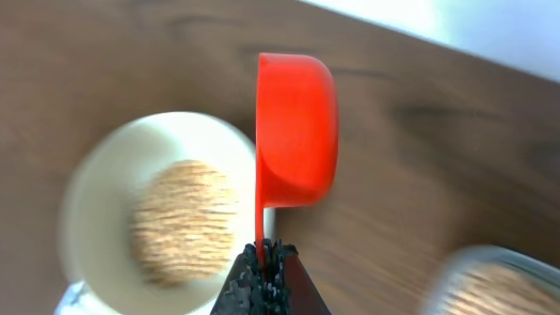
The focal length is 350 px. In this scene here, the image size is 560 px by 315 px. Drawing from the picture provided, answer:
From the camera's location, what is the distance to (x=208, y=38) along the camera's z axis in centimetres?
45.3

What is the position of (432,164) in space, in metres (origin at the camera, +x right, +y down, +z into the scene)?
(0.158, 0.008, 0.369)

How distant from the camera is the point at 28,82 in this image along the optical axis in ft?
1.495

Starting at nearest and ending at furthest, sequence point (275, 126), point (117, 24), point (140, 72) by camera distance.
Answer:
1. point (275, 126)
2. point (140, 72)
3. point (117, 24)

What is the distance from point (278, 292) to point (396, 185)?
0.315 m

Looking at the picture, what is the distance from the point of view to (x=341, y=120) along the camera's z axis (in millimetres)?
395

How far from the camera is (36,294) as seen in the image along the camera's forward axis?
35.4 centimetres

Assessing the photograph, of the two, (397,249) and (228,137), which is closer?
(228,137)

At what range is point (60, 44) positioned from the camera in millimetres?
475

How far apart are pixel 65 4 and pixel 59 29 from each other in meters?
0.047

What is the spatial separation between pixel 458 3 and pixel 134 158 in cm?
35.4

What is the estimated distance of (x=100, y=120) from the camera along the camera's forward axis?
0.424m

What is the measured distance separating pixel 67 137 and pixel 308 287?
44.6 cm

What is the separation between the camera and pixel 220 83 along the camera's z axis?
42.7 cm

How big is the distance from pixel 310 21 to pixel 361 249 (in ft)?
0.938

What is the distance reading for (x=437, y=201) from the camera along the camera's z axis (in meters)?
0.356

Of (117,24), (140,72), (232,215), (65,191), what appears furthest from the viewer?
(117,24)

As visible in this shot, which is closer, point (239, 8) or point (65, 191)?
point (65, 191)

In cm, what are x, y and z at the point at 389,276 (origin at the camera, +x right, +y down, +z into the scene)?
(10.3, 11.2, 33.5)

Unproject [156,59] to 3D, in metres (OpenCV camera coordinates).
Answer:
(-0.165, -0.131, 0.450)

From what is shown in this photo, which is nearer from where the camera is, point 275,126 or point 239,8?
point 275,126

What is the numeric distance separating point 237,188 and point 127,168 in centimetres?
10.5

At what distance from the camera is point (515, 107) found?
15.14 inches
